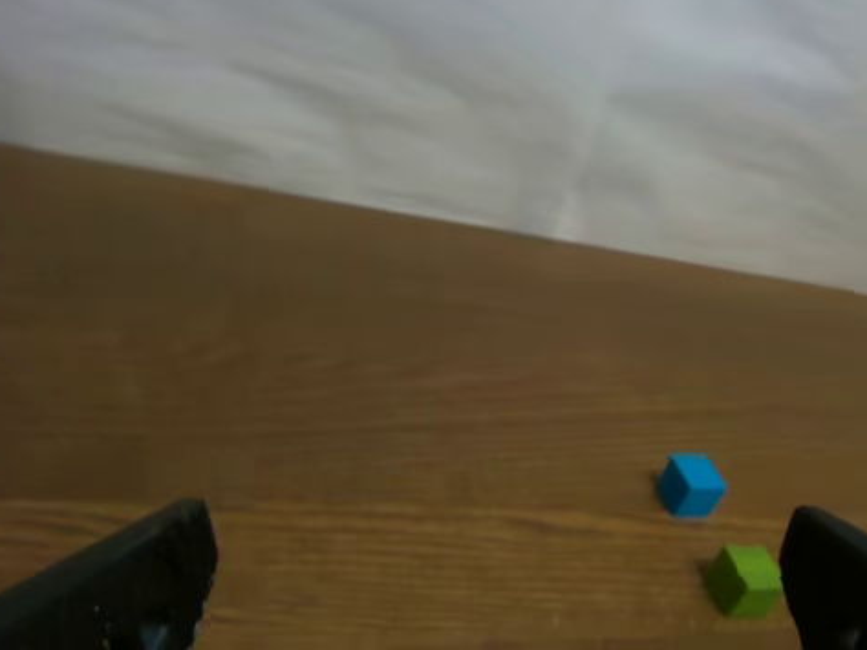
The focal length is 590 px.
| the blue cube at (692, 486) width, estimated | 38mm. |
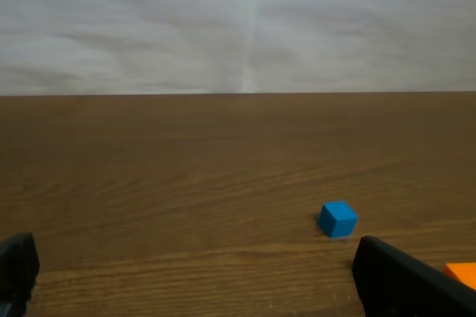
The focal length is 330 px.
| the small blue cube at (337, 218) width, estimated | 39mm. |
